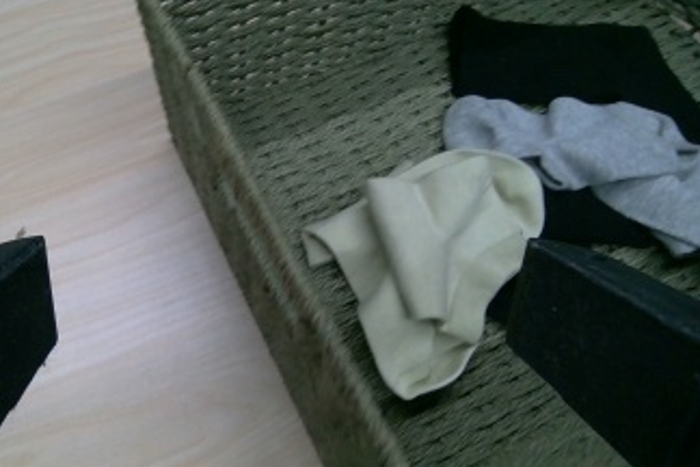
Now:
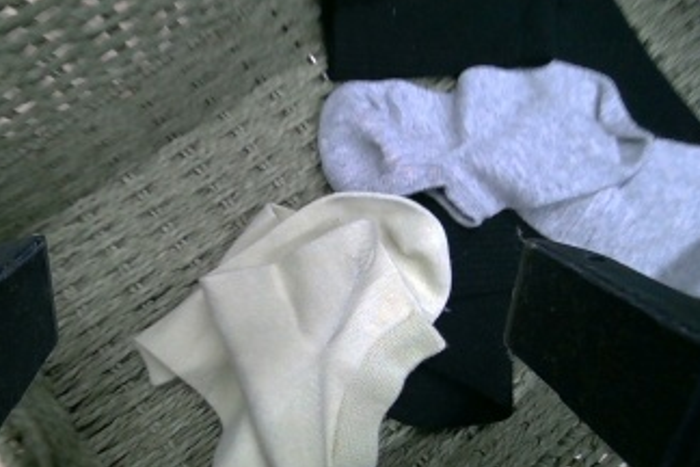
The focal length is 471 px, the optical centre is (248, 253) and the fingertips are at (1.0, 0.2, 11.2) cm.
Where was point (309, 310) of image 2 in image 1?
[441, 209]
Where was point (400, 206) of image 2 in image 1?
[507, 162]
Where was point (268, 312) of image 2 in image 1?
[413, 205]
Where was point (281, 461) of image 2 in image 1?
[417, 299]
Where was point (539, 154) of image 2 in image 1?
[613, 148]
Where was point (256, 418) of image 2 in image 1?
[399, 270]
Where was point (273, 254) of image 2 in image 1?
[414, 179]
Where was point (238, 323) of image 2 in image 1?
[391, 208]
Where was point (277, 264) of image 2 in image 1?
[418, 184]
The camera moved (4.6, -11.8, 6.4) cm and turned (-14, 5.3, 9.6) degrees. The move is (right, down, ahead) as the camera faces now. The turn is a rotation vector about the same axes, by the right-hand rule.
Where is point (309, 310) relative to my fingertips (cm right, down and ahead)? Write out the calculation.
Same point in image 1: (441, 209)
Lens distortion: small
Corrected for the turn = (441, 209) rotated by (14, -5.3, -9.6) degrees = (382, 62)
Disparity in y = 62 - 310 = -248 px
Pixels from centre = 62 - 253 = -191 px
Depth = (focal length × move down - pixels from centre × move ahead) / disparity = (471 × (-11.8) - (-191) × 6.4) / (-248) = (-5557.8 - (-1222.4)) / (-248) = -4335.4 / (-248) = 17.5 cm
Right of the camera = (x - centre x) × depth / focal length = (309 - 248) × 17.5 / 471 = 2.3 cm
Down from the camera = (y - centre y) × depth / focal length = (310 - 253) × 17.5 / 471 = 2.1 cm
From the fingertips = (right, down, depth) - fingertips = (2.3, 2.1, 17.5) - (1.0, 0.2, 11.2) = (1.3, 1.9, 6.3) cm
Between the fingers? no
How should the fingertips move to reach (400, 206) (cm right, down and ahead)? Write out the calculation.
Same point in image 1: (507, 162)
Lens distortion: small
Corrected for the turn = (507, 162) rotated by (14, -5.3, -9.6) degrees = (444, 0)
Disparity in y = 0 - 206 = -206 px
Pixels from centre = 0 - 253 = -253 px
Depth = (focal length × move down - pixels from centre × move ahead) / disparity = (471 × (-11.8) - (-253) × 6.4) / (-206) = (-5557.8 - (-1619.2)) / (-206) = -3938.6 / (-206) = 19.1 cm
Right of the camera = (x - centre x) × depth / focal length = (400 - 248) × 19.1 / 471 = 6.2 cm
Down from the camera = (y - centre y) × depth / focal length = (206 - 253) × 19.1 / 471 = -1.9 cm
From the fingertips = (right, down, depth) - fingertips = (6.2, -1.9, 19.1) - (1.0, 0.2, 11.2) = (5.2, -2.1, 7.9) cm
Between the fingers? no
